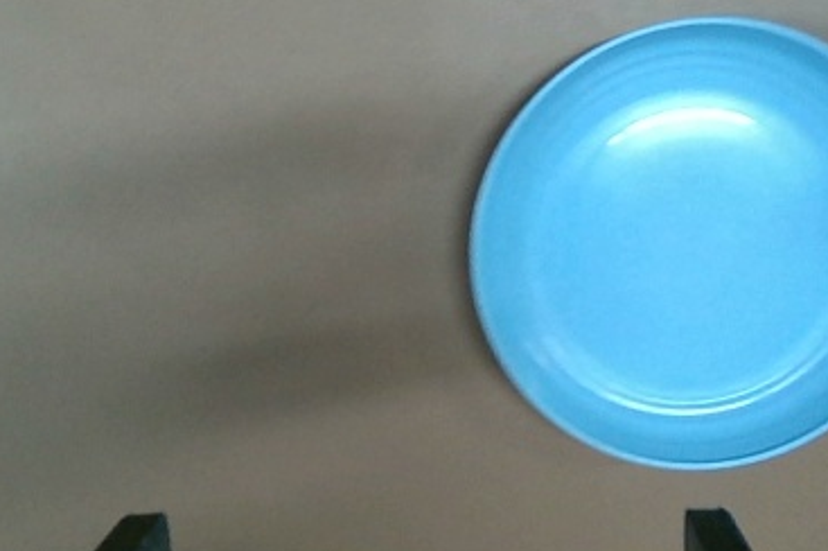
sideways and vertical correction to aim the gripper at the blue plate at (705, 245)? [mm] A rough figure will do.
111 millimeters to the right, then 15 millimeters up

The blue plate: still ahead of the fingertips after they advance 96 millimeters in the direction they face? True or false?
true

